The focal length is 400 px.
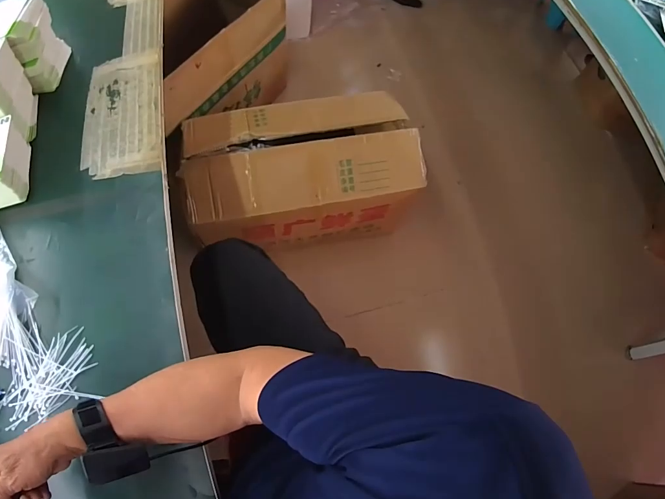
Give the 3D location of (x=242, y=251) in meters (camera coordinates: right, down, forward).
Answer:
(-0.155, 0.005, 0.676)

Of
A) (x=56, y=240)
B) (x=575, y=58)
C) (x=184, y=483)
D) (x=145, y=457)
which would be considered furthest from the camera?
(x=575, y=58)

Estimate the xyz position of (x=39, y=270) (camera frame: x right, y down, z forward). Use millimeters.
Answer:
(-403, 44, 443)

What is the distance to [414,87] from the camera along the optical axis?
5.067 ft

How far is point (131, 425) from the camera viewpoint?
33.8cm

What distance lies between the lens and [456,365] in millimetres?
1230

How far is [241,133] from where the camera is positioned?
3.154ft

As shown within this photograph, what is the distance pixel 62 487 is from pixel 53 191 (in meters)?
0.435

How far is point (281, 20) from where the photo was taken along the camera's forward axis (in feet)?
3.673

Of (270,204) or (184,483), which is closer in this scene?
(184,483)

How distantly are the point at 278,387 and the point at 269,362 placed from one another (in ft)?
0.160

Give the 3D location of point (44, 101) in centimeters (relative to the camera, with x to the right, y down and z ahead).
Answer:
(-49.4, -23.9, 51.4)

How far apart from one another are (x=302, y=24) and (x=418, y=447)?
1644 millimetres

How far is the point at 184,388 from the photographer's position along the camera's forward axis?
365 millimetres

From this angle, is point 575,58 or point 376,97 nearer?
point 376,97

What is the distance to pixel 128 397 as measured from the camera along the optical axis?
346 mm

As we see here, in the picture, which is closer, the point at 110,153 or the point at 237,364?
the point at 237,364

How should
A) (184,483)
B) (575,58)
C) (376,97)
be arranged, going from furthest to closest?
1. (575,58)
2. (376,97)
3. (184,483)

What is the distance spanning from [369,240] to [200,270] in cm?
74.5

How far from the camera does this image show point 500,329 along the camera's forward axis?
4.151ft

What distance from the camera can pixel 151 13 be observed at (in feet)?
1.929

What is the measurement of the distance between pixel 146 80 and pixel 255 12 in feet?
2.013

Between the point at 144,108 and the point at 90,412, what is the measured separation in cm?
43.8
